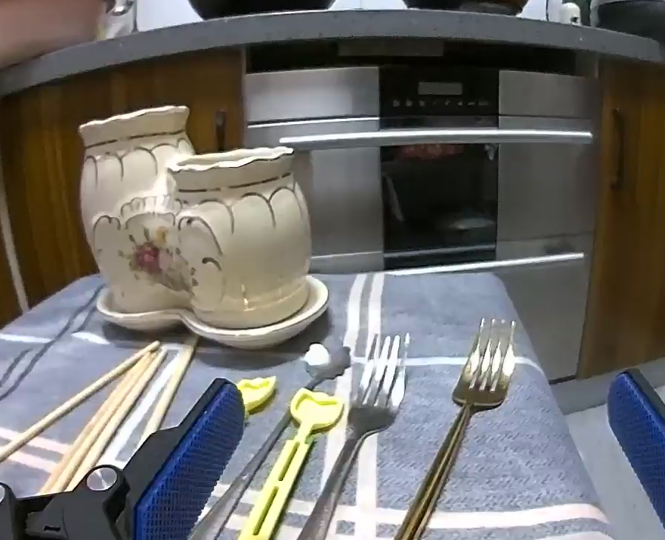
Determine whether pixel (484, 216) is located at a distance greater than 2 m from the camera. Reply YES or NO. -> NO
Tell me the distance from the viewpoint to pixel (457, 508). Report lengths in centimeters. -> 15.0 cm
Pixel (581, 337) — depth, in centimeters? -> 79.9 cm
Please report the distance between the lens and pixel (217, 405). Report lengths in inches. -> 4.1 in
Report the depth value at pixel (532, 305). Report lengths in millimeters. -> 766 mm
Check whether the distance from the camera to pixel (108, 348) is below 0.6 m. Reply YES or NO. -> YES
